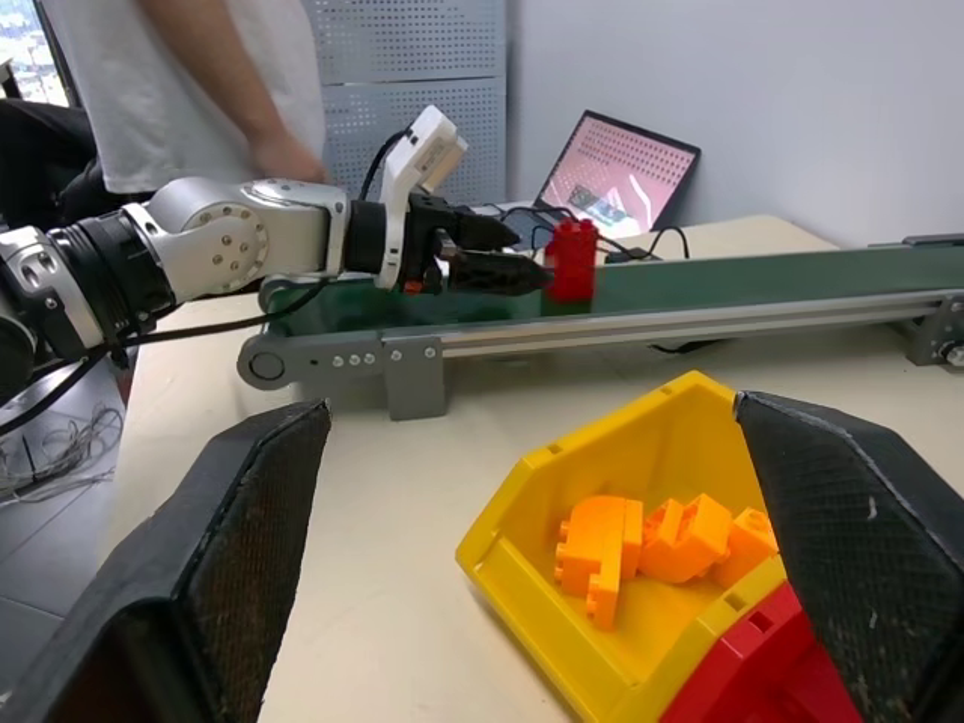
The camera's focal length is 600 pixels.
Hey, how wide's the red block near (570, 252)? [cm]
To grasp the red block near (570, 252), the gripper must open about 3.7 centimeters.

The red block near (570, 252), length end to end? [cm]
The estimated length of the red block near (570, 252) is 6.2 centimeters.

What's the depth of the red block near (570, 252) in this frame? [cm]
The distance between the lens and the red block near (570, 252) is 45.6 centimeters.

